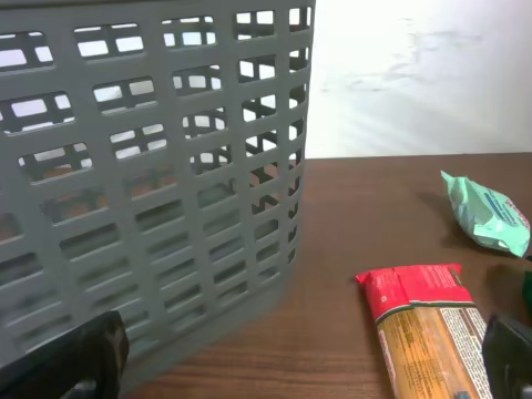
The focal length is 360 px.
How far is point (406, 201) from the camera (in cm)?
48.1
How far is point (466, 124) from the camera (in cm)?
59.2
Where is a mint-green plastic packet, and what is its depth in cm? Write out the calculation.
Pixel: (492, 221)
Opposite edges: (450, 200), (528, 236)
Span in pixels = √((528 − 450)² + (236 − 200)²) = 86 px
Real span ≈ 8.9 cm
Depth = focal length × real span ÷ span in pixels = 360 × 8.9 ÷ 86 = 37.3 cm
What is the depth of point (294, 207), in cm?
27.9
